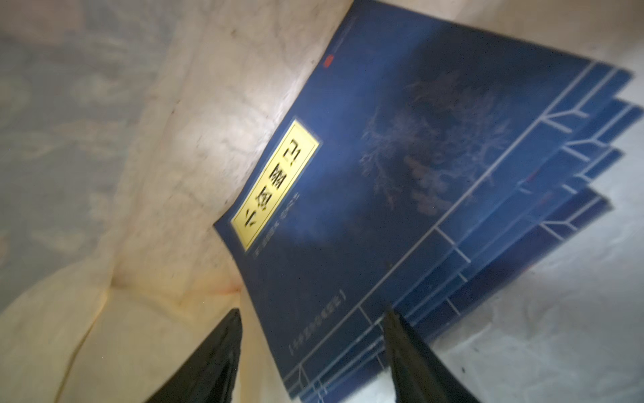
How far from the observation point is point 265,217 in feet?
0.495

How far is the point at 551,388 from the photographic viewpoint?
0.093 meters

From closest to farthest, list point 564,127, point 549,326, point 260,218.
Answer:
1. point 564,127
2. point 549,326
3. point 260,218

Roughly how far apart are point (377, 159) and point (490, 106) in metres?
0.046

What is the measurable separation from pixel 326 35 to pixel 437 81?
0.242 feet

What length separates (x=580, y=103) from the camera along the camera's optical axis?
68 millimetres

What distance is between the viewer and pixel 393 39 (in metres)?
0.113

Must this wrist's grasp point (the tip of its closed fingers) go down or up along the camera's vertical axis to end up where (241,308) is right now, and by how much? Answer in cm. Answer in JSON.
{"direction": "down", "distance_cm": 3.8}

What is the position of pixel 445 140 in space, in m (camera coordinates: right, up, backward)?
(0.054, 0.022, -0.093)

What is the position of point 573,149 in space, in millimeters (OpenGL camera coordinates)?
(79, 13, -68)

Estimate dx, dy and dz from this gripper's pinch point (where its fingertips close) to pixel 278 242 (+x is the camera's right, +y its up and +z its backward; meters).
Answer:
(-0.024, 0.024, -0.048)

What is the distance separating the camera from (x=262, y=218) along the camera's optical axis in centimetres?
15.2

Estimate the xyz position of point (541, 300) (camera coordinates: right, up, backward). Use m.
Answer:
(0.101, -0.043, -0.100)

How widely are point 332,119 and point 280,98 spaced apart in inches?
1.63

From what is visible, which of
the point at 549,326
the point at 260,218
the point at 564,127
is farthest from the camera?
the point at 260,218

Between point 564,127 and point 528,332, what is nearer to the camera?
point 564,127

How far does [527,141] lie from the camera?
75 mm

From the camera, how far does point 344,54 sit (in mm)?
130

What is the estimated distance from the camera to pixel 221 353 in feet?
0.242

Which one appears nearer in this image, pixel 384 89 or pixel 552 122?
pixel 552 122

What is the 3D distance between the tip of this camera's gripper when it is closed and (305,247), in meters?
0.044

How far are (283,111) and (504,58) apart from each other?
0.374ft

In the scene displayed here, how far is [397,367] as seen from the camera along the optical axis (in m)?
0.087

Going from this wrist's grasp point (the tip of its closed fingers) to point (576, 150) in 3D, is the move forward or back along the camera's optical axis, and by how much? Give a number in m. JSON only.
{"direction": "back", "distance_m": 0.027}

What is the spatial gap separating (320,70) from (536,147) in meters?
0.112

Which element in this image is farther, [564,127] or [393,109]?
[393,109]
